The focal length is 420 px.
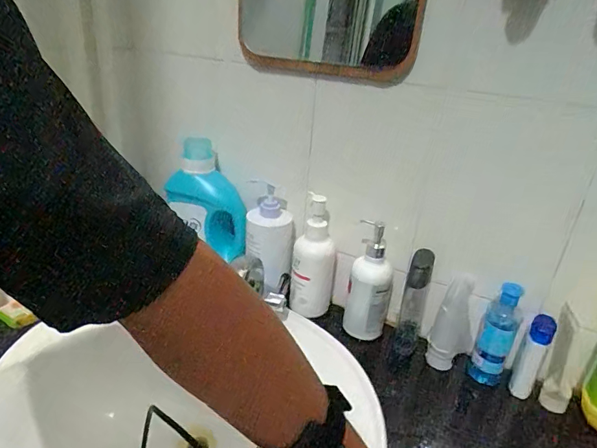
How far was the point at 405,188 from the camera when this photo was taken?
0.760 metres

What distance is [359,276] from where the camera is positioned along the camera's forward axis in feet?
2.192

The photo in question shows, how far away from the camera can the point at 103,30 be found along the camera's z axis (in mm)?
747

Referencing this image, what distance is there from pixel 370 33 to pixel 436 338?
436 millimetres

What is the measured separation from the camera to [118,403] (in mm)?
627

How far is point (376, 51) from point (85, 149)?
0.353m

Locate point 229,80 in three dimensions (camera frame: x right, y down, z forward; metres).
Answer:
(-0.123, -0.257, 0.748)

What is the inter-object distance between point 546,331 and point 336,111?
1.494ft

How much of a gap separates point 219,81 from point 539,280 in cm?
61.3

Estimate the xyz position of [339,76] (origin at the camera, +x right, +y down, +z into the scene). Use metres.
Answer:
(0.059, -0.214, 0.604)

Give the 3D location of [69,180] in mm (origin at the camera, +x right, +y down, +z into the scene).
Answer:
(-154, -29, 281)

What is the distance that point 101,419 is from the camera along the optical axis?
2.006 feet

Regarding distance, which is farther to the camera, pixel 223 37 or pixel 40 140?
pixel 223 37

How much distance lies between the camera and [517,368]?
1.975ft

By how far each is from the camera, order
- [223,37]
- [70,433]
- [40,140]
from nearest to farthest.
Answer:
[40,140] → [70,433] → [223,37]

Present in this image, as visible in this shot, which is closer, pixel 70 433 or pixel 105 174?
pixel 105 174

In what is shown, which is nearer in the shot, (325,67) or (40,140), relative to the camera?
(40,140)

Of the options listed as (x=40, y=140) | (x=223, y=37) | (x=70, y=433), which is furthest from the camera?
(x=223, y=37)

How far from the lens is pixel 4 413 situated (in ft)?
1.655

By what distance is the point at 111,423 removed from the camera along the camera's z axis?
0.614 m

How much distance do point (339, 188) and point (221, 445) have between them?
0.533 m

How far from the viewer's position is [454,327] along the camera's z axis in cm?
60.2

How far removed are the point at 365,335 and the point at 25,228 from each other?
541 millimetres
